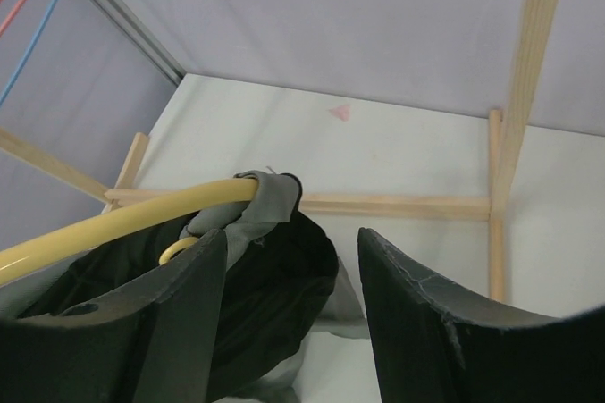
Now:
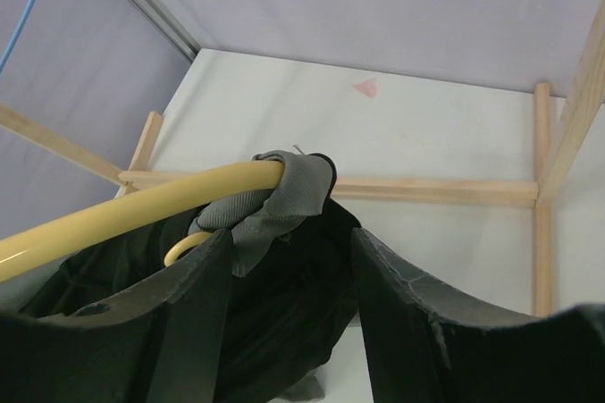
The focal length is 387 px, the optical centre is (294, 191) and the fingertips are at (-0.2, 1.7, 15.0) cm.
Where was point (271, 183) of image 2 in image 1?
[247, 196]
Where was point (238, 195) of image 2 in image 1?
[220, 206]
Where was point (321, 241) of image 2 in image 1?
[291, 247]
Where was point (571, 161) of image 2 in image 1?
[511, 179]
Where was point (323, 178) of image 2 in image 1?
[290, 193]
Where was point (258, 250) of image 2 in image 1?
[236, 252]
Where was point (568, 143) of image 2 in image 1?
[506, 163]
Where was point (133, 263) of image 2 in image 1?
[132, 263]
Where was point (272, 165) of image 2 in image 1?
[248, 182]
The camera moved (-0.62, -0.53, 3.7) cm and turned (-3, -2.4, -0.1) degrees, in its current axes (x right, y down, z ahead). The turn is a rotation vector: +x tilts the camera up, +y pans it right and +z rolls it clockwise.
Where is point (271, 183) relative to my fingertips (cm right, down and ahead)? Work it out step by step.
Match in image 1: (247, 196)
Lens distortion: small
Without the rotation = (247, 196) rotated by (3, 2.4, 0.1) degrees = (263, 176)
Parallax in x = 263 - 271 = -8 px, too small to triangulate
Depth by eye ≈ 14.4 cm
Right of the camera = (x - centre x) · depth / focal length = (271 - 294) · 14.4 / 387 = -0.9 cm
Down from the camera = (y - centre y) · depth / focal length = (183 - 191) · 14.4 / 387 = -0.3 cm
From the fingertips = (right, down, depth) - fingertips = (-0.9, -0.3, 14.4) - (-0.2, 1.7, 15.0) = (-0.7, -2.0, -0.6) cm
Between the fingers? maybe
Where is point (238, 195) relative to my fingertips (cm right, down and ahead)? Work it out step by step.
Match in image 1: (220, 206)
Lens distortion: small
Without the rotation = (220, 206) rotated by (3, 2.4, 0.1) degrees = (237, 186)
Parallax in y = 186 - 195 = -9 px, too small to triangulate
Depth by eye ≈ 14.4 cm
Right of the camera = (x - centre x) · depth / focal length = (238 - 294) · 14.4 / 387 = -2.1 cm
Down from the camera = (y - centre y) · depth / focal length = (195 - 191) · 14.4 / 387 = 0.1 cm
From the fingertips = (right, down, depth) - fingertips = (-2.1, 0.1, 14.4) - (-0.2, 1.7, 15.0) = (-1.9, -1.6, -0.6) cm
Between the fingers? maybe
